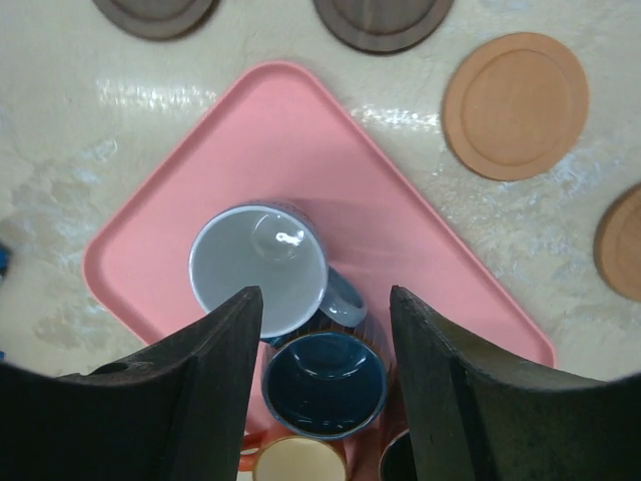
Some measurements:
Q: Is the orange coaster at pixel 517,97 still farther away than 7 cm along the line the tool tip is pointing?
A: yes
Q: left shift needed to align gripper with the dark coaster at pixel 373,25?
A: no
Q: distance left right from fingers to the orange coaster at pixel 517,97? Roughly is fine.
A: right by 12 cm
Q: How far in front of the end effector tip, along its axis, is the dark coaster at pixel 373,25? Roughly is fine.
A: 18 cm
